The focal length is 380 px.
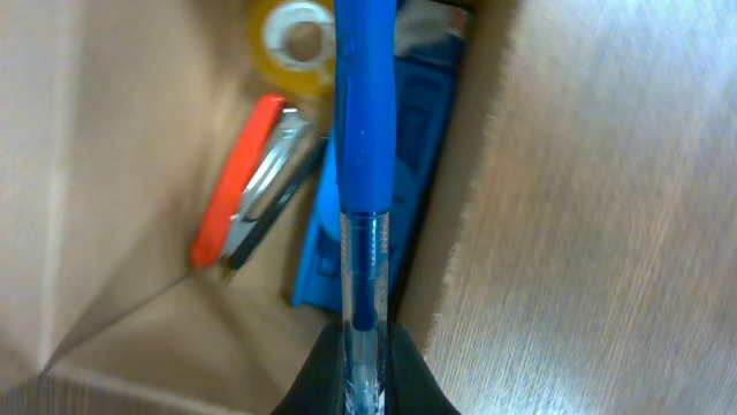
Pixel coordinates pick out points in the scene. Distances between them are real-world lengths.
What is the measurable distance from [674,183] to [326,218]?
0.644ft

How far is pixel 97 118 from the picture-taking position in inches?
5.34

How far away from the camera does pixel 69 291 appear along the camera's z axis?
0.14 m

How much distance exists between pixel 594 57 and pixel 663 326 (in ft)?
0.54

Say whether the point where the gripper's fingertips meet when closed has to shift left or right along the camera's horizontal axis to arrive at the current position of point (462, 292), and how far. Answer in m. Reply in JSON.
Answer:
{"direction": "right", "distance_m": 0.057}

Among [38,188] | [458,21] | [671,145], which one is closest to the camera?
[38,188]

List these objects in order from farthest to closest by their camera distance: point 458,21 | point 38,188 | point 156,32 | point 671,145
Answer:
point 671,145 → point 458,21 → point 156,32 → point 38,188

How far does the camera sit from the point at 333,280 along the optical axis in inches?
8.45

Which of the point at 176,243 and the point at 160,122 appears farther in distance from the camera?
the point at 176,243

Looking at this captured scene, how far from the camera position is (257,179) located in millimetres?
205

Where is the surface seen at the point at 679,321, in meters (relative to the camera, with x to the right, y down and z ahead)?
(0.187, 0.068, 0.223)

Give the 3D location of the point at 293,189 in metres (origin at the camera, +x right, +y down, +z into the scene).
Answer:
(-0.043, -0.010, 0.210)

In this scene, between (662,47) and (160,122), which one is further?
(662,47)

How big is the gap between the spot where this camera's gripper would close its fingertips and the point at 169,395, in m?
0.09

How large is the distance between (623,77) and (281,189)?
19.7 cm

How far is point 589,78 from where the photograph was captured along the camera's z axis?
0.663 feet

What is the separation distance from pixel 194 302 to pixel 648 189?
260 mm

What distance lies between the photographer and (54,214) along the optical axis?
5.02 inches

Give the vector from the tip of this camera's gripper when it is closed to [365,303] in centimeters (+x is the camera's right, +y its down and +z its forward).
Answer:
(0.0, -1.4, -1.9)

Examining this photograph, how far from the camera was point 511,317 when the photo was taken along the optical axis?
0.23 m

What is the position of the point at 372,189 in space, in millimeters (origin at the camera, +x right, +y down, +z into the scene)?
(0, -4, 71)

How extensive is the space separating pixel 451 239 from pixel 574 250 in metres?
0.07

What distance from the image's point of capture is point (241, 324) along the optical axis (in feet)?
0.63

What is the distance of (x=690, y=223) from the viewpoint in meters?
0.21

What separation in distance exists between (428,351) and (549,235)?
10.2cm

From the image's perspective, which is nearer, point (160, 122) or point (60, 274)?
point (60, 274)

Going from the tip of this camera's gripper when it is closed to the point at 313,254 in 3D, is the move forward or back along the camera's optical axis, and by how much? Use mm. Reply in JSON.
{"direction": "forward", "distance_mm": 112}
